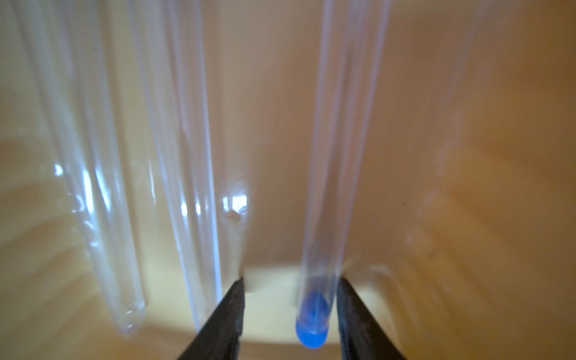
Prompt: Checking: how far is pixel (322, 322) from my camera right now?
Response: about 101 mm

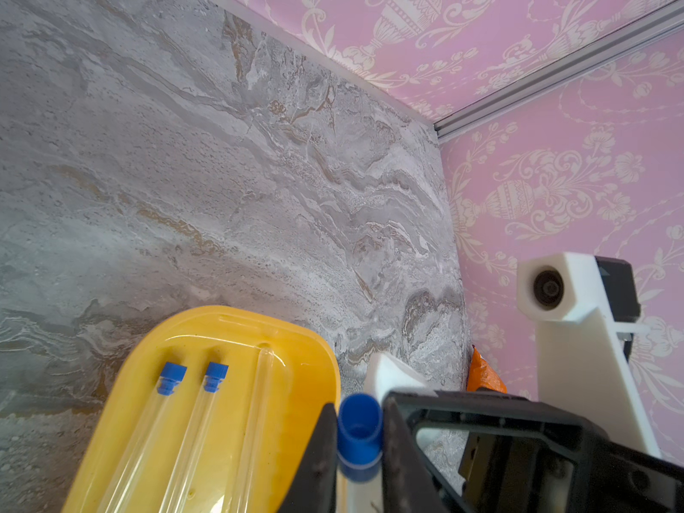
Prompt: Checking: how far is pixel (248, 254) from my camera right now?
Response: about 292 mm

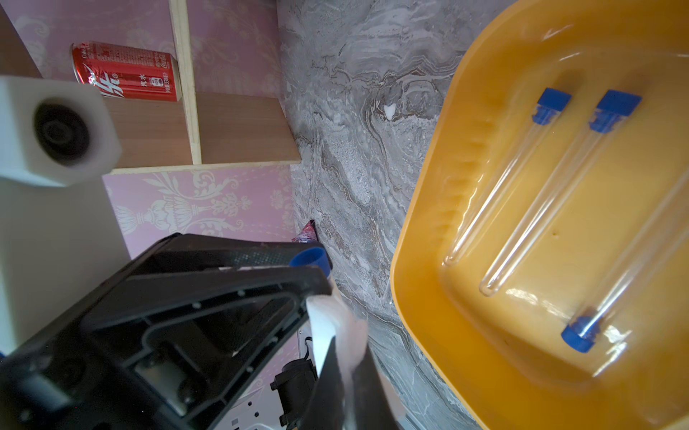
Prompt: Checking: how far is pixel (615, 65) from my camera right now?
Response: about 139 mm

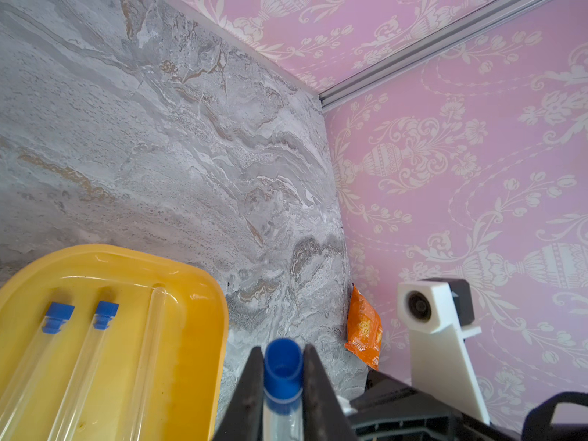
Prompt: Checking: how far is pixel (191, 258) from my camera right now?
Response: about 292 mm

